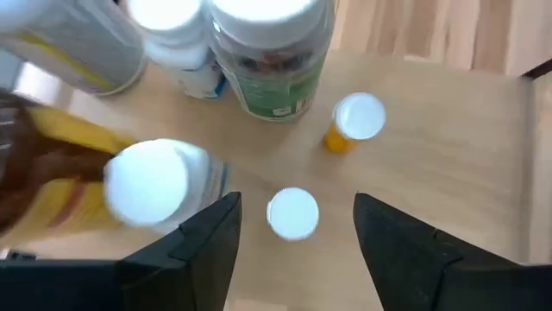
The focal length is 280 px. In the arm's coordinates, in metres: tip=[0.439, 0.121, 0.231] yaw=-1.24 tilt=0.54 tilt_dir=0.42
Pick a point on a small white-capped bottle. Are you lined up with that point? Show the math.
Small white-capped bottle: pixel (291, 215)
Where the gripper would land: (301, 207)
Error right in the picture ≈ -0.004 m
Error up in the picture ≈ -0.004 m
Picture right, in the arm's axes = (cos(yaw), sin(yaw)) = (cos(-1.24), sin(-1.24)) = (0.325, -0.946)
Picture up, in the arm's axes = (-sin(yaw), cos(yaw)) = (0.946, 0.325)
Move = error right × picture right + error up × picture up = -0.004 × (0.325, -0.946) + (-0.004) × (0.946, 0.325) = (-0.005, 0.002) m
New position = tip + move = (0.439, 0.121) + (-0.005, 0.002) = (0.434, 0.123) m
Distance to move = √((-0.005)² + 0.002²) = 0.005 m
Lined up (within 0.02 m)? 0.005 < 0.02, so yes
